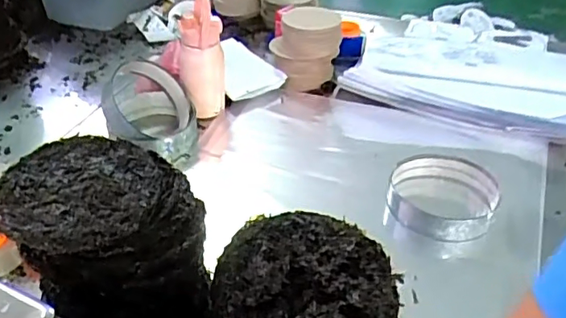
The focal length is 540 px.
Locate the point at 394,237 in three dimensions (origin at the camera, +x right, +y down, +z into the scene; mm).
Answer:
(201, 146, 1039)

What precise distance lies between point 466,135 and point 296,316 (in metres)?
0.799

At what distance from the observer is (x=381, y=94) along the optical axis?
4.487 ft

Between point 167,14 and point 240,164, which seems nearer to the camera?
point 240,164

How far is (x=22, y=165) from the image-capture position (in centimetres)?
62.2

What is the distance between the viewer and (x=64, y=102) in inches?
49.15

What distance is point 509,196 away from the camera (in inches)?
49.37

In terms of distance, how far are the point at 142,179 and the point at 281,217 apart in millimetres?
183

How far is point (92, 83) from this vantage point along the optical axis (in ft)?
4.346

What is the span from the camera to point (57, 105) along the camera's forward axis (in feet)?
4.096

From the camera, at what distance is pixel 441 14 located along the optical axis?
2.535 metres

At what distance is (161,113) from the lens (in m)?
1.219

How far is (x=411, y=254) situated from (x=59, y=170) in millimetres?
640

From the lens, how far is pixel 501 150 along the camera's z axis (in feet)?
4.076

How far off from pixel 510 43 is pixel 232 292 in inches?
50.39

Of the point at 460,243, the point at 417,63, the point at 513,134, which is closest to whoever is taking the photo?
the point at 460,243

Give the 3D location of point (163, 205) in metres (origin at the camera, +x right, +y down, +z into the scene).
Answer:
(-0.136, 0.053, 0.603)

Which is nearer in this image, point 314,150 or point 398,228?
point 398,228

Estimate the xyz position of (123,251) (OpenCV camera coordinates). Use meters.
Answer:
(-0.168, 0.097, 0.550)

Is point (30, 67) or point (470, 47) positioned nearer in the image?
point (30, 67)

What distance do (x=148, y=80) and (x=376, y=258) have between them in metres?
0.714

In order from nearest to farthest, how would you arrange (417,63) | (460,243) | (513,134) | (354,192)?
(460,243) < (354,192) < (513,134) < (417,63)

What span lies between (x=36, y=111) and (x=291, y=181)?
0.635 meters
